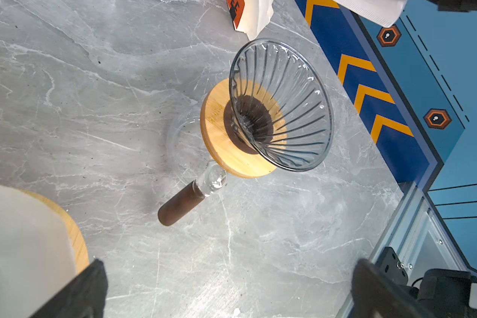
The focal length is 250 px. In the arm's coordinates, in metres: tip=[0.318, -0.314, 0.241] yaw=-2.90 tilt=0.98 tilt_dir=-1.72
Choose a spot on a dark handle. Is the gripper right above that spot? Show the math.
Dark handle: at (180, 208)
Where the gripper would land: (124, 258)
Offset right in the image: about 0.036 m
Offset up in the image: about 0.044 m
Image right, in the arm's axes = (cos(yaw), sin(yaw)) = (cos(-2.90), sin(-2.90)) = (-0.971, -0.239)
Image up, in the arm's axes = (-sin(yaw), cos(yaw)) = (0.239, -0.971)
Move = offset right * image right + offset up * image up = 0.036 * (-0.971, -0.239) + 0.044 * (0.239, -0.971) = (-0.024, -0.051) m
Target = tip + move = (0.318, -0.314) + (-0.024, -0.051) = (0.294, -0.365) m
Distance to move = sqrt((-0.024)^2 + (-0.051)^2) = 0.056 m
Lined up (within 0.02 m)? 0.056 >= 0.02, so no
